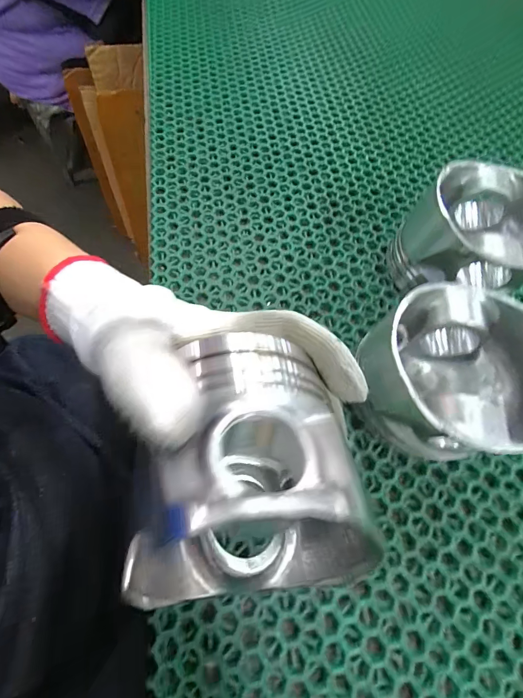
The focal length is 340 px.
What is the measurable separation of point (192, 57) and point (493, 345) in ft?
2.215

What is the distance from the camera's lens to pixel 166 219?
0.275 meters

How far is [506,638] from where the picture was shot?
0.219 meters

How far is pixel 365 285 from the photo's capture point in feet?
0.907

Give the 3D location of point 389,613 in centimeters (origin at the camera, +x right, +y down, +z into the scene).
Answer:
(6.4, 13.2, 21.5)

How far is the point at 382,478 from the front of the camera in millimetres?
235

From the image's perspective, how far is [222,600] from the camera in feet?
0.679

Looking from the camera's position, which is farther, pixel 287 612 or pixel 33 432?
pixel 33 432

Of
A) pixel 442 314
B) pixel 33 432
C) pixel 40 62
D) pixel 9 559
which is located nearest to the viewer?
pixel 442 314

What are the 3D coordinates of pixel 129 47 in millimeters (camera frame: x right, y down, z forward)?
(-235, -544, 499)

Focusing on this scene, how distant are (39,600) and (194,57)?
0.771 m

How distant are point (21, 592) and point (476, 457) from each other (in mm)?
306

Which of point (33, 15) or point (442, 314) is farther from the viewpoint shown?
point (33, 15)

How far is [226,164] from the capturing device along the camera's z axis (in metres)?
0.301

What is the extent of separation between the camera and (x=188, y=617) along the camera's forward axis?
0.203m

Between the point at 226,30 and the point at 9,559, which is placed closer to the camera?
the point at 9,559

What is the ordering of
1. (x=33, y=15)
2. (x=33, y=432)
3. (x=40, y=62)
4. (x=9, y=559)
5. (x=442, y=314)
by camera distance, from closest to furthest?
(x=442, y=314) → (x=9, y=559) → (x=33, y=432) → (x=33, y=15) → (x=40, y=62)

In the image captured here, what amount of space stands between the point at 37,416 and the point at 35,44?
708mm

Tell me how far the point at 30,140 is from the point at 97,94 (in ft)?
2.011

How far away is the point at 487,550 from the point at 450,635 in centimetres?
4.8

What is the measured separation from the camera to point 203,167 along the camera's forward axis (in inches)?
11.72

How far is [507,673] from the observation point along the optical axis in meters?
0.215

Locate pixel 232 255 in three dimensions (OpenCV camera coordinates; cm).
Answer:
(-2.6, -8.3, 27.3)
